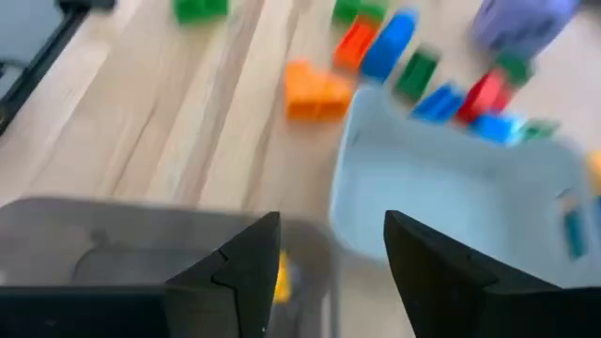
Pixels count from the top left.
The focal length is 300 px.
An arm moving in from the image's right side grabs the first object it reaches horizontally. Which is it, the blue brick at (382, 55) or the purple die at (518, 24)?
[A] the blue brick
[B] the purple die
B
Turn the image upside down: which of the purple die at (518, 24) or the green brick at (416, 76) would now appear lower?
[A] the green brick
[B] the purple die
B
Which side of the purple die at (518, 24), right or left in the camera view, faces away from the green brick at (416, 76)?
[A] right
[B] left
A
